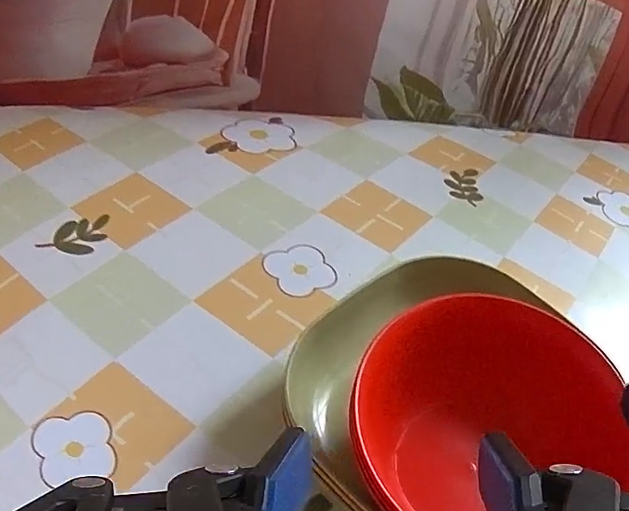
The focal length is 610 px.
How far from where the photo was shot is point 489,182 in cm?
46.5

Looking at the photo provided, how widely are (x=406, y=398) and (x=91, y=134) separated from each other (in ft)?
1.067

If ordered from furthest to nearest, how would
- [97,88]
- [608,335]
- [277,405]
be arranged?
[97,88] > [608,335] > [277,405]

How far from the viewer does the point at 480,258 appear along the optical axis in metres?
0.392

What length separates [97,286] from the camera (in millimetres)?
321

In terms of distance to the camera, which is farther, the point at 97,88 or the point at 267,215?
the point at 97,88

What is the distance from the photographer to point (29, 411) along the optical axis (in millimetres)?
260

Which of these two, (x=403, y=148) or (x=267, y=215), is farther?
(x=403, y=148)

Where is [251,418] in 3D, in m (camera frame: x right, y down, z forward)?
(-0.031, 0.076, 0.279)

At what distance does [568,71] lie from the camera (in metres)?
0.663

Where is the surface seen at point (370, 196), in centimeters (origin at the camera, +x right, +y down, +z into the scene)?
(3.9, -4.1, 42.2)

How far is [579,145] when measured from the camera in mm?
554

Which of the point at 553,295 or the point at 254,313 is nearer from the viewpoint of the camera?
the point at 254,313

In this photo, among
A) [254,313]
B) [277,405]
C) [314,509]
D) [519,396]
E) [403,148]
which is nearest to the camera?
[519,396]

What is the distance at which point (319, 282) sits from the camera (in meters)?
0.353

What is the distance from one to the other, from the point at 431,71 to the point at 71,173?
0.403 metres

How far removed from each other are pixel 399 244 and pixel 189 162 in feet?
0.514

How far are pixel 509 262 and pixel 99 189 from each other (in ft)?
0.907

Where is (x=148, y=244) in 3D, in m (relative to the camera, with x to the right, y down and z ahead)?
(-0.099, -0.007, 0.351)

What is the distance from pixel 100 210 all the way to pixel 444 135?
29.4 cm

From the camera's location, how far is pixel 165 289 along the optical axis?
329 mm

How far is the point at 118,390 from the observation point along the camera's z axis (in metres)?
0.278

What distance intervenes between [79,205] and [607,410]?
0.318 m
